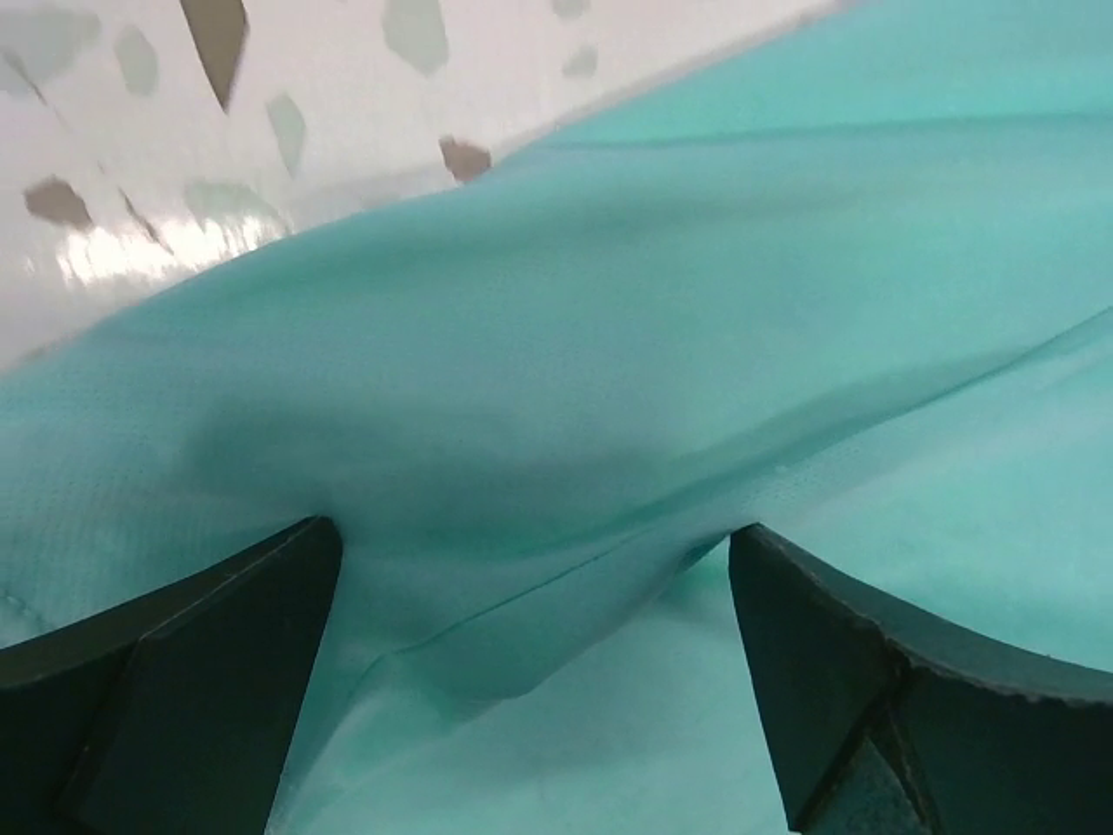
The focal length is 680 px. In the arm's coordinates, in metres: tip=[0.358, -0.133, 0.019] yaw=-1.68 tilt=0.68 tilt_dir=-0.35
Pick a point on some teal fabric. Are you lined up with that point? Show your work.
Teal fabric: pixel (797, 291)
Where the gripper would land, going straight down: (528, 530)
Gap right in the picture ≈ 0.062 m
Gap up in the picture ≈ 0.053 m
Picture right, in the arm's axes = (cos(yaw), sin(yaw)) = (cos(-1.68), sin(-1.68)) = (-0.109, -0.994)
Picture up, in the arm's axes = (-sin(yaw), cos(yaw)) = (0.994, -0.109)
Move = gap right * picture right + gap up * picture up = 0.062 * (-0.109, -0.994) + 0.053 * (0.994, -0.109) = (0.046, -0.067) m
Goal = tip + move = (0.358, -0.133) + (0.046, -0.067) = (0.404, -0.200) m
Length of the move = sqrt(0.046^2 + (-0.067)^2) = 0.081 m
Lined up (within 0.02 m)? 0.081 >= 0.02, so no
